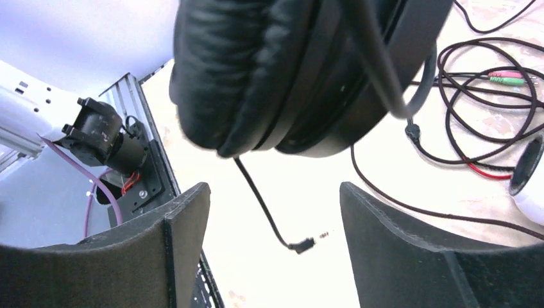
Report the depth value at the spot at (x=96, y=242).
7.0 cm
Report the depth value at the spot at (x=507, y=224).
28.8 cm
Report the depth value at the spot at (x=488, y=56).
37.3 cm
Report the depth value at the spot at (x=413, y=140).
35.5 cm
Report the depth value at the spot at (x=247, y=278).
36.0 cm
